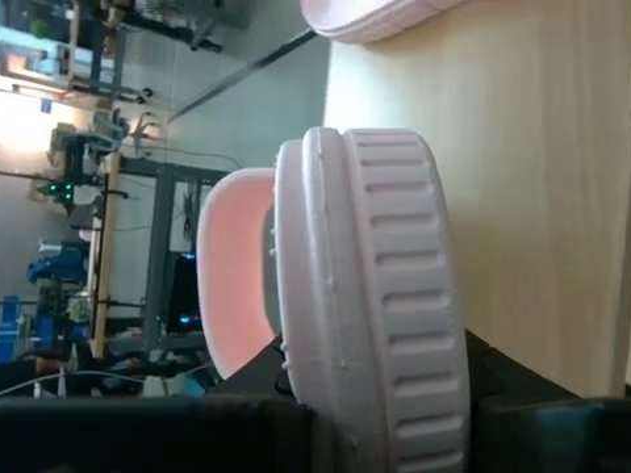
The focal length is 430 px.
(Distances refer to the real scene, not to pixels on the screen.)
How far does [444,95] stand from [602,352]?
136mm

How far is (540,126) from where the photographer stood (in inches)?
6.48

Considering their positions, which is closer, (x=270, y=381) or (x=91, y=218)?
(x=270, y=381)

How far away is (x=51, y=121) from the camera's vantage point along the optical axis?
3.892 m

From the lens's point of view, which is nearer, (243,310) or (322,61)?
(243,310)

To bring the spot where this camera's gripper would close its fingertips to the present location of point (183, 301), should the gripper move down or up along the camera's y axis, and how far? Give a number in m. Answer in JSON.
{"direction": "down", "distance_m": 0.378}

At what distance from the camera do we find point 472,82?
0.197m

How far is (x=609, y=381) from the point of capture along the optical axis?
0.137 meters

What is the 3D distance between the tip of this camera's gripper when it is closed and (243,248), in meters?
0.075

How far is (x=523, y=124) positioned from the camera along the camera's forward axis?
172 mm

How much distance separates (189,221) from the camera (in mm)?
2950

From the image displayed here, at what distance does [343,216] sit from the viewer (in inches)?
2.48

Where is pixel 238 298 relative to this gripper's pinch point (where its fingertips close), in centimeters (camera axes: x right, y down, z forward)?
(-4.5, 0.5, 6.2)

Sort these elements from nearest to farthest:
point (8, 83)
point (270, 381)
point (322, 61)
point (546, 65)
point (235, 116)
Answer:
point (270, 381)
point (546, 65)
point (322, 61)
point (235, 116)
point (8, 83)

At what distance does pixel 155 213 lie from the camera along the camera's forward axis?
8.741 feet

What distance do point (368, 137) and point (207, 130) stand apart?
391.7 cm

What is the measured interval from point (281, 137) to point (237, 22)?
1404 millimetres

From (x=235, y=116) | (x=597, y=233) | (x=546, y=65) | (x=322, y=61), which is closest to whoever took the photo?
(x=597, y=233)

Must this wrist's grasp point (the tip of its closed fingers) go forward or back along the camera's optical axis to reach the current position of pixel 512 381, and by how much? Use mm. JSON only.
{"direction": "back", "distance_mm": 47}

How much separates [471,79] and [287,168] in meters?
0.160

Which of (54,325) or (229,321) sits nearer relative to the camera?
(229,321)

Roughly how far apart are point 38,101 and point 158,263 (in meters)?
2.340

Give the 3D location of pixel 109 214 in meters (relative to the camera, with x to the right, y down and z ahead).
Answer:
(-1.255, -0.132, 2.651)

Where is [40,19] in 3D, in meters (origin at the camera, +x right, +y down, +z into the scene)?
(-2.421, -1.915, 3.839)

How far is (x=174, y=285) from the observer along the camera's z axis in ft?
8.492

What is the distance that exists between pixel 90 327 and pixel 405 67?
2859mm

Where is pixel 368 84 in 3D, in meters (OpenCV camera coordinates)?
(0.034, -0.095, 0.266)
